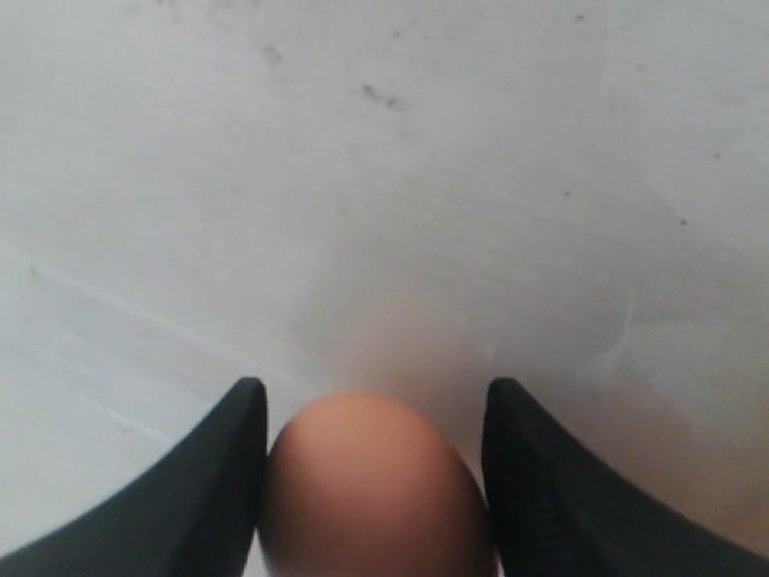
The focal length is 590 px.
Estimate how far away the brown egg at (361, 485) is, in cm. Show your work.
True span: about 3.7 cm
Edges: (264, 485), (476, 485)
Span in pixels = 476 - 264 = 212 px
Distance = focal length * true span / span in pixels = 590 * 3.7 / 212 = 10.3 cm
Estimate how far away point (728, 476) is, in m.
0.12
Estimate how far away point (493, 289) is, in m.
0.11
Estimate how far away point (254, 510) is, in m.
0.10
